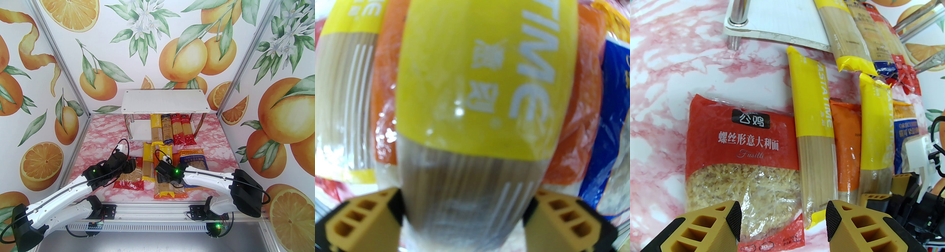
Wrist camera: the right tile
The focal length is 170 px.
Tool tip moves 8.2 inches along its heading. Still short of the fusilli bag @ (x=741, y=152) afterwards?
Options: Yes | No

No

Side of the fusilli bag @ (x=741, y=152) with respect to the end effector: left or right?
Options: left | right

left

